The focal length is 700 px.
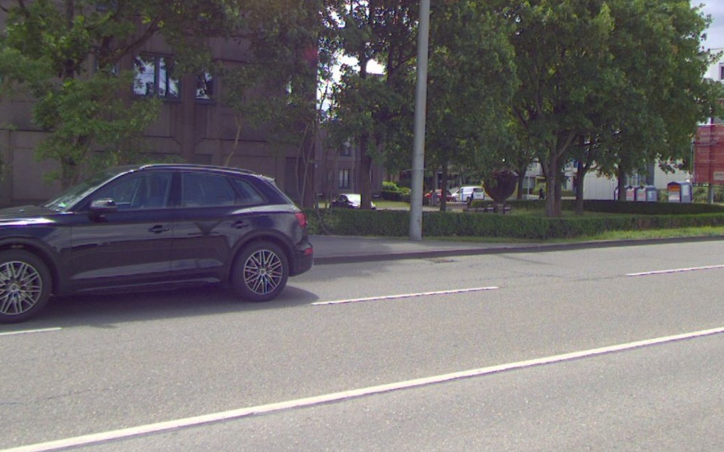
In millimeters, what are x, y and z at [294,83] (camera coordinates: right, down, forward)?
(-1728, -3476, 17436)

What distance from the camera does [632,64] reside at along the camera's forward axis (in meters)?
24.8

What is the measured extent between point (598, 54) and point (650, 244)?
11429 millimetres

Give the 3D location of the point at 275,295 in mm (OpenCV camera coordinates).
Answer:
(-1088, 831, 8693)

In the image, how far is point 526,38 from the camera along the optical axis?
24743 millimetres

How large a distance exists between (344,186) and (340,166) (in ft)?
5.76

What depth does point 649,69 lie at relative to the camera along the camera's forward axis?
24684mm

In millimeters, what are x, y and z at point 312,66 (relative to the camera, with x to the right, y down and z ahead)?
(-1236, -3788, 16935)

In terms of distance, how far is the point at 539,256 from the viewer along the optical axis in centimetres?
1347

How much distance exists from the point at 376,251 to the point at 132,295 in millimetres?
5547

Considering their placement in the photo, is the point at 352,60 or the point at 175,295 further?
the point at 352,60

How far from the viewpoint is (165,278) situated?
7.95 meters

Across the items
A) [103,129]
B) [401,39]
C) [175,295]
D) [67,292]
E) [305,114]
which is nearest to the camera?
[67,292]

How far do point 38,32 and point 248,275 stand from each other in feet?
31.2

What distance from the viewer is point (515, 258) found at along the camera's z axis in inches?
509

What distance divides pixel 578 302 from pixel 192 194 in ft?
16.1

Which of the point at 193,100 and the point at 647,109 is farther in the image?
the point at 647,109

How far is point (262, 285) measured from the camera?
9373 mm

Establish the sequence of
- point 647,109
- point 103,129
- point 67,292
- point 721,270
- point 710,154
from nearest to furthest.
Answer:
1. point 67,292
2. point 721,270
3. point 103,129
4. point 647,109
5. point 710,154

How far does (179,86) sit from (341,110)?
32.3 ft

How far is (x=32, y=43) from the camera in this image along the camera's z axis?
47.8 ft

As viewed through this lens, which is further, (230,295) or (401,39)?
(401,39)

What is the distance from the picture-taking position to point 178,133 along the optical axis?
85.6 ft
